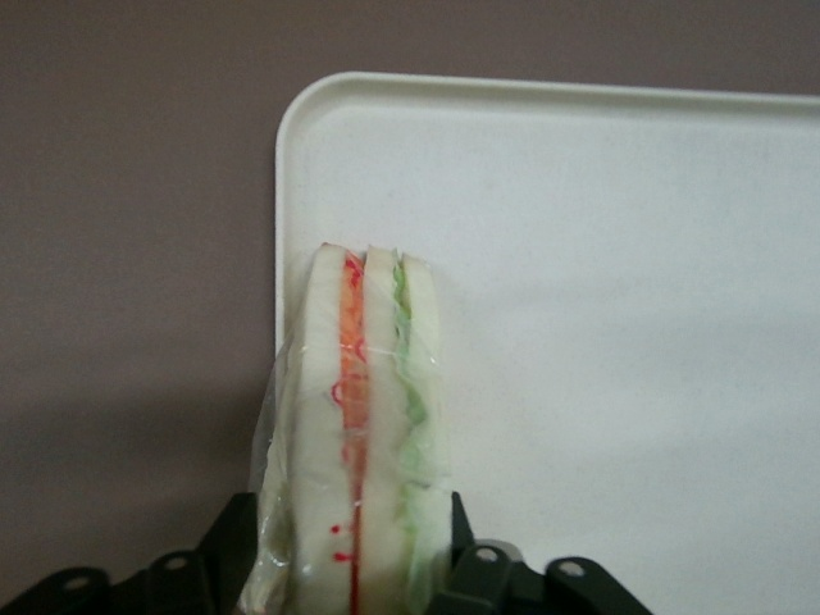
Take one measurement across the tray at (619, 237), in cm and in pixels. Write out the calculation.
Real span ~ 21.9 cm
Edge pixels: (547, 85), (547, 559)
Span in pixels = 559 - 85 = 474 px
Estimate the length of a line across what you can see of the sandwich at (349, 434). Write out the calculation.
Real span ~ 5.2 cm
Edge pixels: (276, 424), (445, 449)
Span in pixels = sqrt((445 - 276)**2 + (449 - 424)**2) = 171 px
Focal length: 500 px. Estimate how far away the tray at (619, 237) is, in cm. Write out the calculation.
Depth = focal length * real span / span in pixels = 500 * 21.9 / 474 = 23.1 cm
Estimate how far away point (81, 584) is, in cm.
9.5
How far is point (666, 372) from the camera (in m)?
0.237
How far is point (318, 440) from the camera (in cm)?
14.0
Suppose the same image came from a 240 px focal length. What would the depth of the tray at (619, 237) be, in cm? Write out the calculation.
Depth = focal length * real span / span in pixels = 240 * 21.9 / 474 = 11.1 cm
